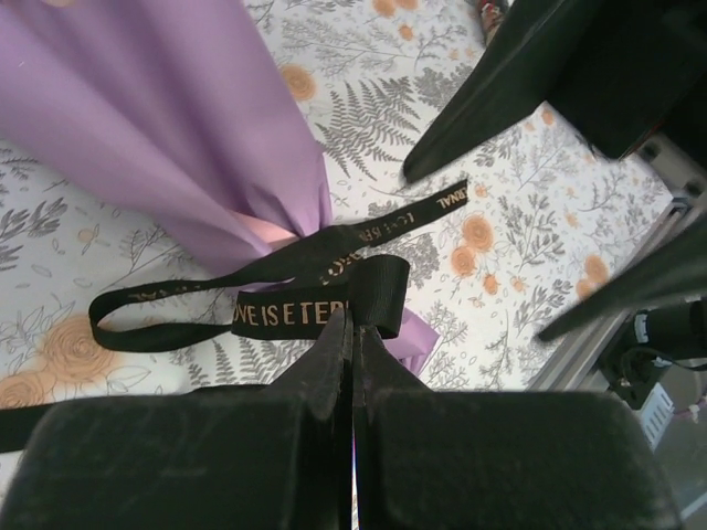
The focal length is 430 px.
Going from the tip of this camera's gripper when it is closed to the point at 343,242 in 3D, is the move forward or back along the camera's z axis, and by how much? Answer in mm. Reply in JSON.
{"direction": "forward", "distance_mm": 170}

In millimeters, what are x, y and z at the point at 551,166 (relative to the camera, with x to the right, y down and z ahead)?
(255, -125, 541)

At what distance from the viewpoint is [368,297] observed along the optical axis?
14.0 centimetres

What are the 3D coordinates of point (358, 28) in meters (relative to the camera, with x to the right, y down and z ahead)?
(0.010, -0.259, 0.468)

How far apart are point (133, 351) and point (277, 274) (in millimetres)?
110

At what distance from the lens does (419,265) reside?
410mm

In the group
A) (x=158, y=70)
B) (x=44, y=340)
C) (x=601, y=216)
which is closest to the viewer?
(x=44, y=340)

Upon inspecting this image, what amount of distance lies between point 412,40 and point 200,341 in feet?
1.35

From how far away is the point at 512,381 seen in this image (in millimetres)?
416

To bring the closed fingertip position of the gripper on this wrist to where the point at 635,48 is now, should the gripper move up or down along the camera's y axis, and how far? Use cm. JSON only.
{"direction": "up", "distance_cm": 9.2}

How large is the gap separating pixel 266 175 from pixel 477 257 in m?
0.25

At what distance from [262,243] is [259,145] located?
67 mm

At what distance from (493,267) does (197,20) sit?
34.2cm

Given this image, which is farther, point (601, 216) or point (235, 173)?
point (601, 216)

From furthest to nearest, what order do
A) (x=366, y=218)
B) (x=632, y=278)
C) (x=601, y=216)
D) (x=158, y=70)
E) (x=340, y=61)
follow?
(x=601, y=216) → (x=340, y=61) → (x=366, y=218) → (x=158, y=70) → (x=632, y=278)

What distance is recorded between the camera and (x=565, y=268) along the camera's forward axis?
49.6 centimetres

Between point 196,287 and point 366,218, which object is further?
point 366,218

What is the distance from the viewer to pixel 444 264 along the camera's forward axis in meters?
0.42

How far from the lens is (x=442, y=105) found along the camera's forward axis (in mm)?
488

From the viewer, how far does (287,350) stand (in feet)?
1.09

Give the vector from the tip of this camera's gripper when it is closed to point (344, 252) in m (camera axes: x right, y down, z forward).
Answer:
(-0.005, -0.029, 0.168)

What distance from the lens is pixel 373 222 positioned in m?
0.40

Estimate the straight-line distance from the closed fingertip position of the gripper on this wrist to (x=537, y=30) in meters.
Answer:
0.11

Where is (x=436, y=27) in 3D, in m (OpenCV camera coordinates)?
(0.107, -0.292, 0.525)

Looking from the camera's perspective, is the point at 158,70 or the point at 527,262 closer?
the point at 158,70

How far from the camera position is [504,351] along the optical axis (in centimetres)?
42.3

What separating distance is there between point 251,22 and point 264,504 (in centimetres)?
34.0
